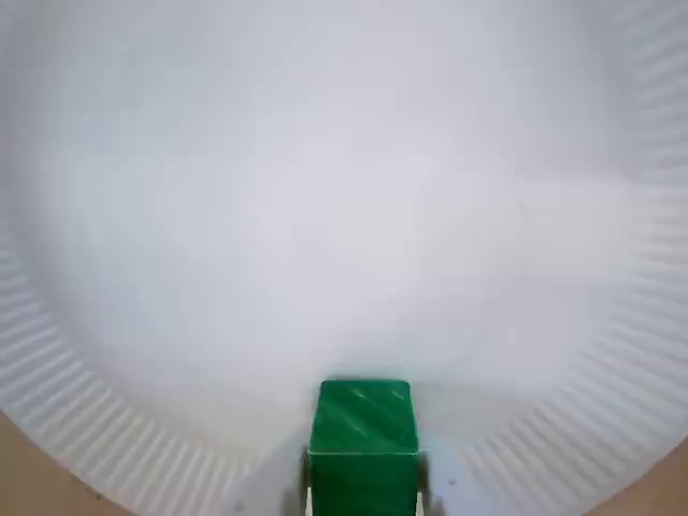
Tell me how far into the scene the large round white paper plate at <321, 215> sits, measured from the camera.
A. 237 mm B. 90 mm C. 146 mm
B. 90 mm
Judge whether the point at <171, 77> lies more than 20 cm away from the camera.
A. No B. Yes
A. No
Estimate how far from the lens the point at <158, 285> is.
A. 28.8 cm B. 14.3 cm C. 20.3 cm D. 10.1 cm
D. 10.1 cm
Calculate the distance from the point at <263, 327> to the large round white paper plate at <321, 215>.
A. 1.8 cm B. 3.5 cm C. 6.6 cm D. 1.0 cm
B. 3.5 cm
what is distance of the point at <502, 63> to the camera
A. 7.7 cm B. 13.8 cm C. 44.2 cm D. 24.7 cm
A. 7.7 cm
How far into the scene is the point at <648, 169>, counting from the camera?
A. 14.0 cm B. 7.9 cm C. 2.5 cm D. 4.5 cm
B. 7.9 cm
